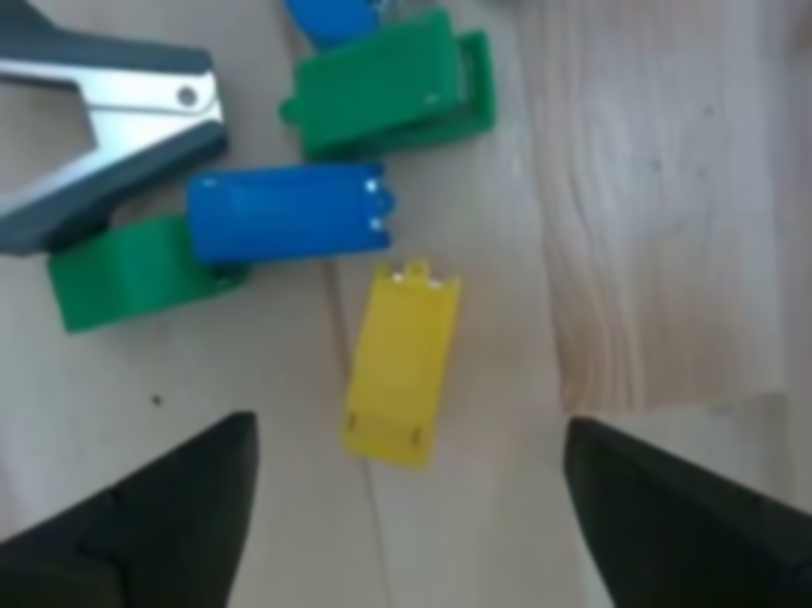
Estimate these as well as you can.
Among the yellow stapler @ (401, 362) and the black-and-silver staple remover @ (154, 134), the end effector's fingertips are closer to the yellow stapler.
